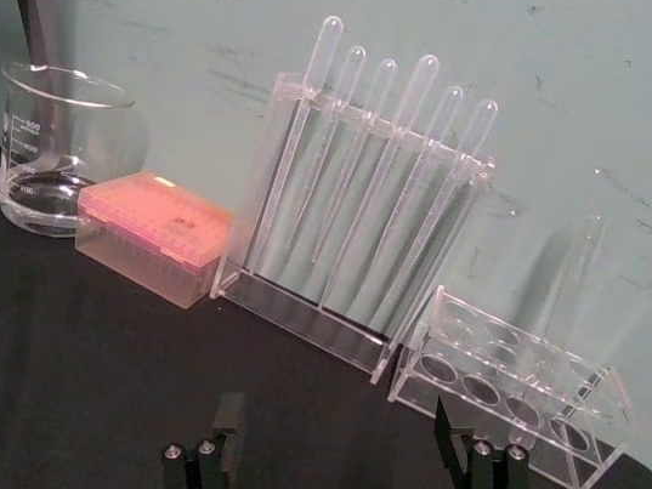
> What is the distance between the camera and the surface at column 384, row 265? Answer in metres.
Approx. 0.414 m
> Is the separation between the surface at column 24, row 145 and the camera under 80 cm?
Yes
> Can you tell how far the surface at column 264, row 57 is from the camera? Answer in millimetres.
Approx. 388 mm
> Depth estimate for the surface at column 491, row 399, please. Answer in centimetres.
Approx. 36.4 cm
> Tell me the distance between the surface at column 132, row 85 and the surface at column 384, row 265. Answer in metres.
Approx. 0.277 m
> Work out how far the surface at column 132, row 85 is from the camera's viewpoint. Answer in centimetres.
Approx. 43.0 cm
